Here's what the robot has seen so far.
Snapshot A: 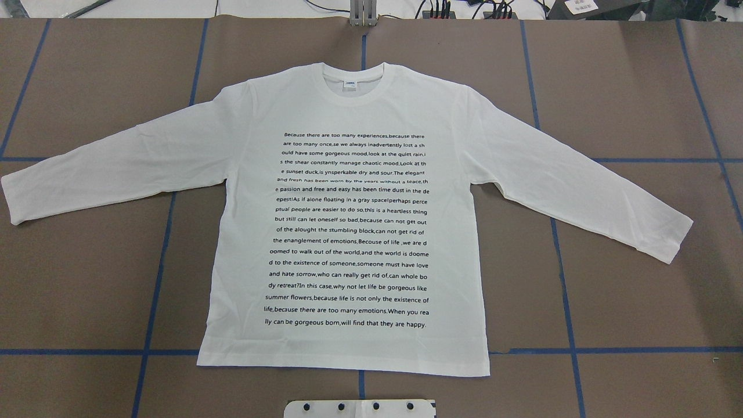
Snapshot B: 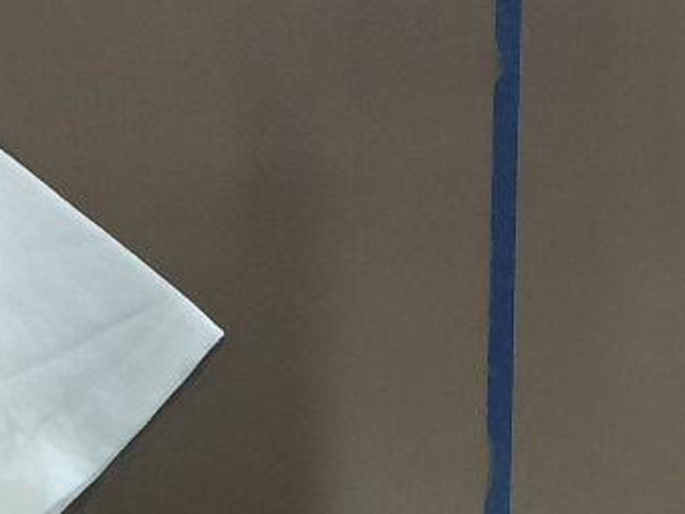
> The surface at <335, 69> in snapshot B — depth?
Roughly 36.1 centimeters.
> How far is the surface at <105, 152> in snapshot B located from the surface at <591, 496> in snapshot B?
Roughly 22.8 centimeters.
